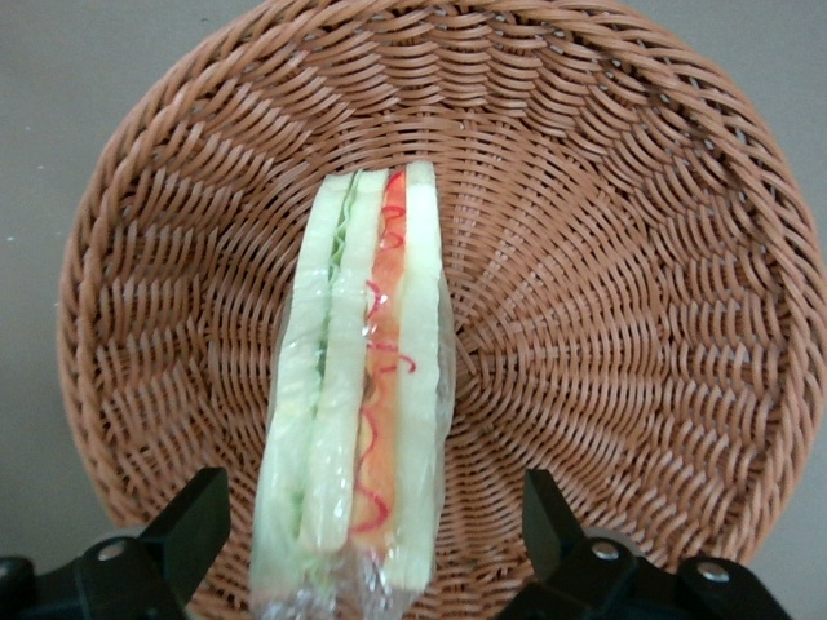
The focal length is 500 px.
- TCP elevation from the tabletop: 0.088 m
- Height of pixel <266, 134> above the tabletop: 0.027 m
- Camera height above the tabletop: 0.237 m
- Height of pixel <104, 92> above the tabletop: 0.000 m
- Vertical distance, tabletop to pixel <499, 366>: 0.016 m
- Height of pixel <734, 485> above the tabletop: 0.051 m
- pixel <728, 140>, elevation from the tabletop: 0.058 m
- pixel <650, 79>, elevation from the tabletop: 0.056 m
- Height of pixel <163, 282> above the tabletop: 0.029 m
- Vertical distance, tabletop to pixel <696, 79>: 0.056 m
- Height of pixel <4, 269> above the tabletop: 0.000 m
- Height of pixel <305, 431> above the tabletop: 0.109 m
